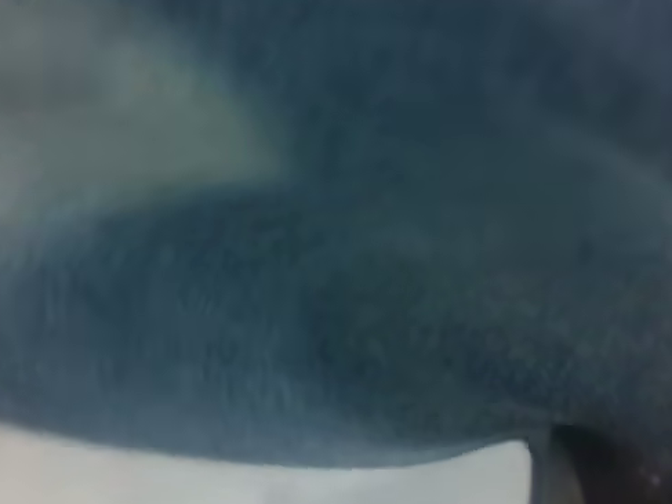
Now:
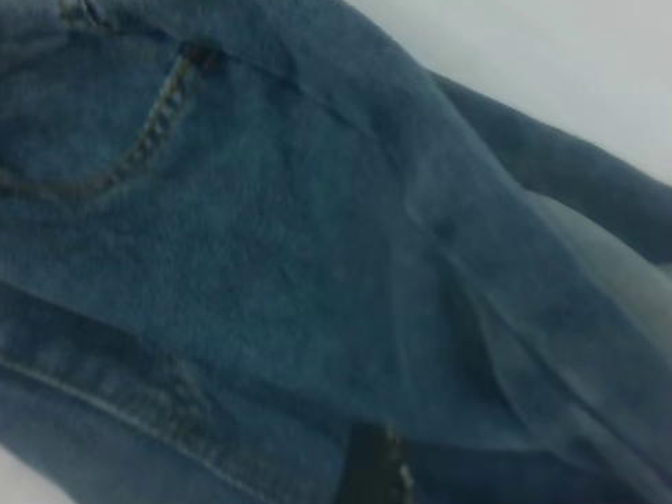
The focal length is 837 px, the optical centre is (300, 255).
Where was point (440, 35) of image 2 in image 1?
out of view
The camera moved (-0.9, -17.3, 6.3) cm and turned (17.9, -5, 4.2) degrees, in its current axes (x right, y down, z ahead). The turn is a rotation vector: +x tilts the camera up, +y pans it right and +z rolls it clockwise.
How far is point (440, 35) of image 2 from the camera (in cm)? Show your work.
Match in image 1: out of view, so can't triangulate
Estimated depth ~ 32.7 cm
